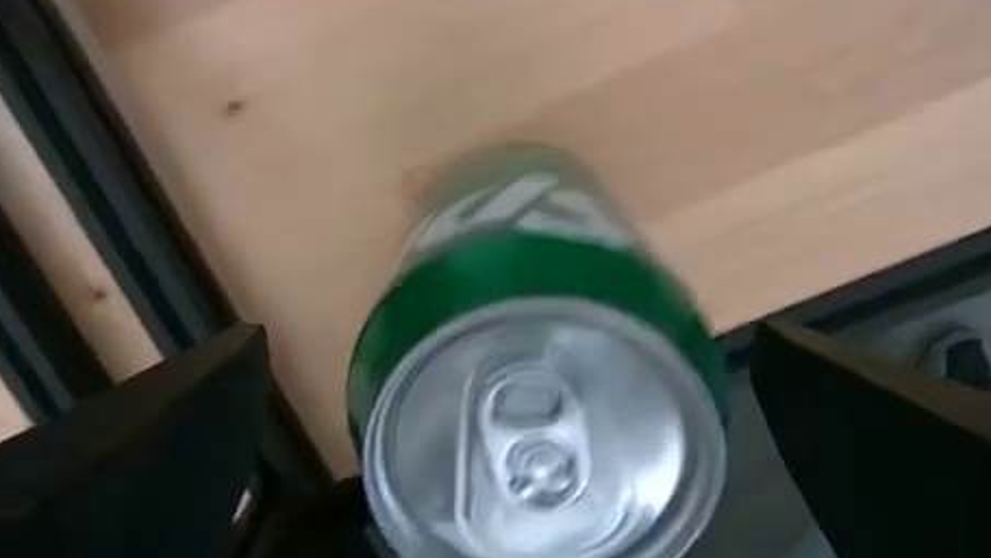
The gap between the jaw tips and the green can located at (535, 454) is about 19 mm.
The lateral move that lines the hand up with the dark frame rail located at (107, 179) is 115 mm left.
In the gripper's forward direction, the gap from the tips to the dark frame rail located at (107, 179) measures 113 mm.
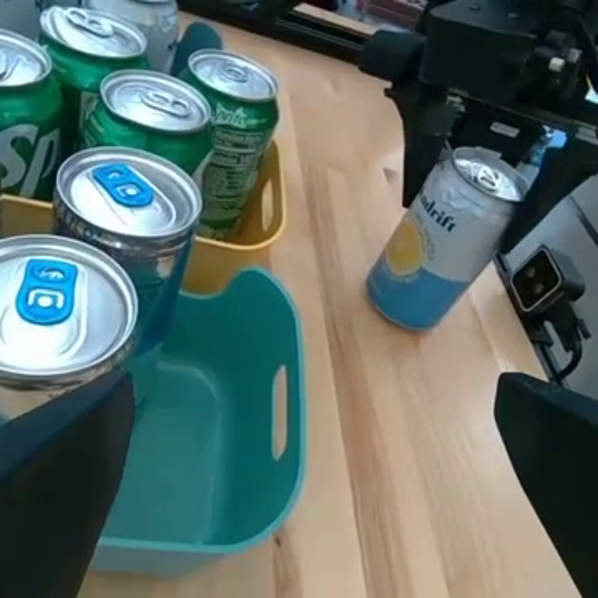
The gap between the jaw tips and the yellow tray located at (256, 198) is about 289 mm.
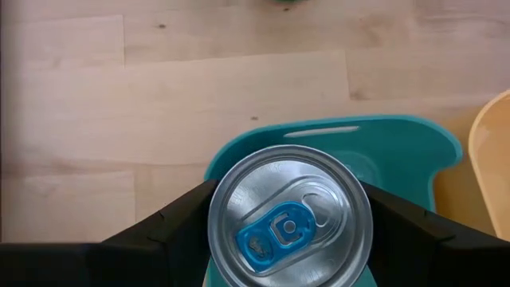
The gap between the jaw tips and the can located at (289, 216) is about 29 mm.
